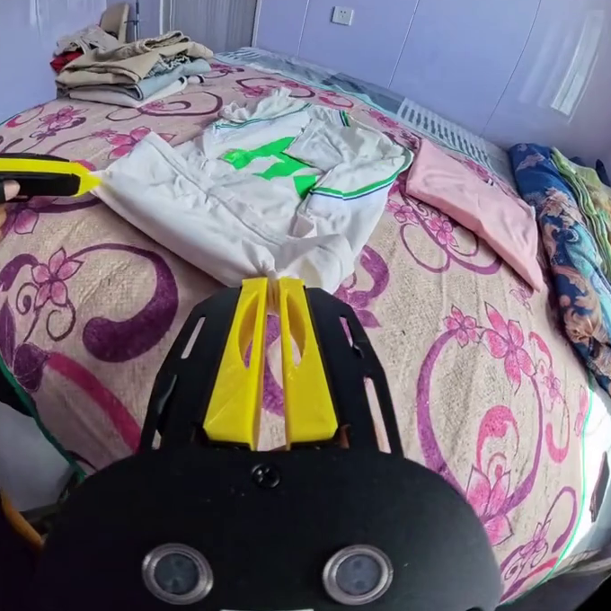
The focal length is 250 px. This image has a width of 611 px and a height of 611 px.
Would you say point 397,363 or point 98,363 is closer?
point 98,363

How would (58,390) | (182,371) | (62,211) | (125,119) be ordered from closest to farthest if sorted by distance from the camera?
(182,371), (58,390), (62,211), (125,119)

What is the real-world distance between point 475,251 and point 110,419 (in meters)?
0.547

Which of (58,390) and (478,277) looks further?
(478,277)

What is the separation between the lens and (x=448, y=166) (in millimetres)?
520

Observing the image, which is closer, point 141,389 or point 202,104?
point 141,389

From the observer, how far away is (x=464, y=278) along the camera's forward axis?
0.346 meters

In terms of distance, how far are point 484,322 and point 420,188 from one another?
24.4 centimetres

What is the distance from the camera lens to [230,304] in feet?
0.321

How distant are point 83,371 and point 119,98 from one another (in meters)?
0.641

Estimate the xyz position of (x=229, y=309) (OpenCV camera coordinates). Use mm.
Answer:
(-29, 2, 95)

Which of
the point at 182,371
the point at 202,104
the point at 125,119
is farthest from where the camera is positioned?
the point at 202,104

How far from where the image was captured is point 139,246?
21.7 centimetres

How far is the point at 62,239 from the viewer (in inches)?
7.47

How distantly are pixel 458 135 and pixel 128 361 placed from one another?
137.0 centimetres

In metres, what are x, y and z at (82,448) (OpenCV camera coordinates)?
(-0.171, 0.121, 0.134)

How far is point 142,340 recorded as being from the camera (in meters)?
0.180

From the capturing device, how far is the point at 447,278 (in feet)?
1.090

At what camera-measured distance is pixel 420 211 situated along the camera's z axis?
0.391 metres

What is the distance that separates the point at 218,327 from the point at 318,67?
1479 millimetres

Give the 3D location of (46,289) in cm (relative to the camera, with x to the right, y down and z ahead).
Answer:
(-25.4, -0.9, 16.6)

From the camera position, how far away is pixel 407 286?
0.299m

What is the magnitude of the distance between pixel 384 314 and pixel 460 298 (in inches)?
5.40
